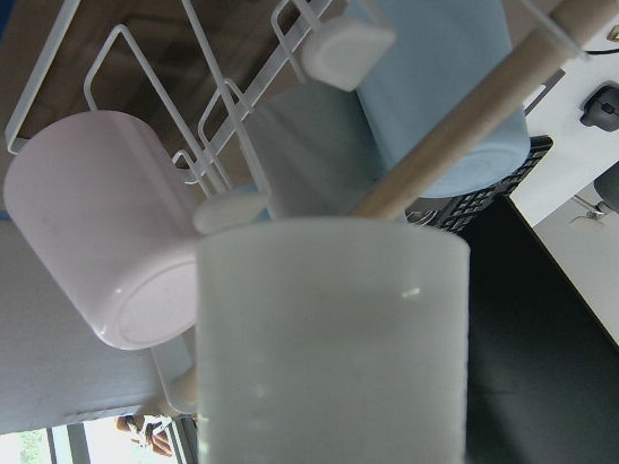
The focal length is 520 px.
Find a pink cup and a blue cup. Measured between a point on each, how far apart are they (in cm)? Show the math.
Pink cup: at (101, 231), depth: about 19.1 cm
Blue cup: at (446, 78), depth: about 20.2 cm
Gap across the image: about 14.2 cm
Depth gap = 20.2 - 19.1 = 1.1 cm
Total distance = sqrt(gap across the image^2 + depth gap^2) = sqrt(14.2^2 + 1.1^2) = 14.2 cm
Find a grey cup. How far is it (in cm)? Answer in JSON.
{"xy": [304, 152], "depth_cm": 23.7}
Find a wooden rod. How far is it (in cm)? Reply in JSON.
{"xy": [480, 101], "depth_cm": 15.8}
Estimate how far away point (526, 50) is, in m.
0.149
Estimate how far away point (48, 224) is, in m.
0.201
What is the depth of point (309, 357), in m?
0.100
